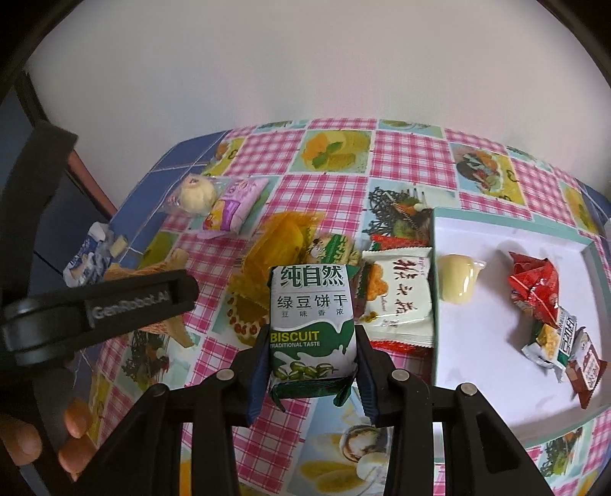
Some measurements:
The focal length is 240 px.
Which object has the greater depth, the point at x=316, y=173 or the point at x=416, y=253?
[A] the point at x=316, y=173
[B] the point at x=416, y=253
Answer: [A]
Which object has the greater depth, the point at x=298, y=128 or the point at x=233, y=128?
[A] the point at x=233, y=128
[B] the point at x=298, y=128
Answer: [A]
Which object has the greater depth, the point at x=416, y=389 or the point at x=289, y=184?
[A] the point at x=289, y=184
[B] the point at x=416, y=389
Answer: [A]
Report the point-to-point distance between the point at x=416, y=253 and the point at x=316, y=173.
[A] 19 cm
[B] 13 cm
Answer: [A]
Quick check: how far is the point at x=304, y=80 from the point at x=298, y=128?
[A] 5 cm
[B] 10 cm
Answer: [B]
The point at x=304, y=80 is how far from the camera?
[A] 15 cm
[B] 33 cm
Answer: [B]
Any idea how far the point at x=416, y=389 is from the point at x=289, y=184?
[A] 16 cm
[B] 31 cm
[C] 8 cm
Answer: [B]
